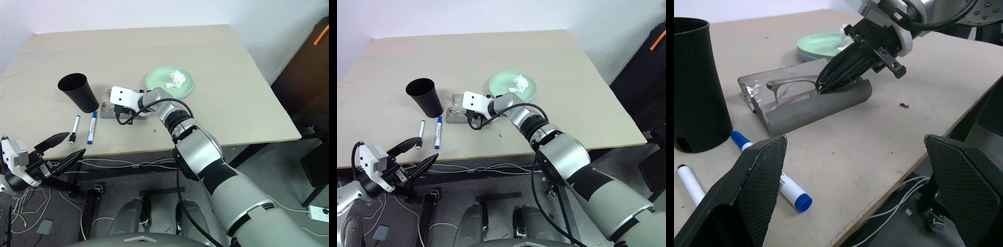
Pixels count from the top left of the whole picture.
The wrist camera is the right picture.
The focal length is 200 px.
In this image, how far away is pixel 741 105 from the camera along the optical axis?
283 mm

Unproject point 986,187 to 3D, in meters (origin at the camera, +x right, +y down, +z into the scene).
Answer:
(0.045, 0.019, 0.061)

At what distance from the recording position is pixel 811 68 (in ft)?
0.923

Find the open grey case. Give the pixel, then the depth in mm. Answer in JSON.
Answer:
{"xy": [810, 108], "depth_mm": 245}

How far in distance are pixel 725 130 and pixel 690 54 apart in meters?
0.086

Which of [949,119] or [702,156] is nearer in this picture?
[702,156]

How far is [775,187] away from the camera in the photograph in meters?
0.084

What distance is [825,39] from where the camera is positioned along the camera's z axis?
0.498m

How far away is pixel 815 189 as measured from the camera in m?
0.176

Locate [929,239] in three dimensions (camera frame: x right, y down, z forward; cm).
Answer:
(40.4, 50.4, 88.8)

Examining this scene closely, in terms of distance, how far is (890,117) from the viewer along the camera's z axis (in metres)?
0.264

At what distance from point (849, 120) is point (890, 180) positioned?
9.8 cm

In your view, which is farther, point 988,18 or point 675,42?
point 988,18

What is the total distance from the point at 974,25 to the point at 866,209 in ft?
0.833

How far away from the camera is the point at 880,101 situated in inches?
11.69

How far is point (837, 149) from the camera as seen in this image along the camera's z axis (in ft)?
0.704

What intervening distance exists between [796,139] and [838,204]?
92 millimetres

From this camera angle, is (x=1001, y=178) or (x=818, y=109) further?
(x=818, y=109)
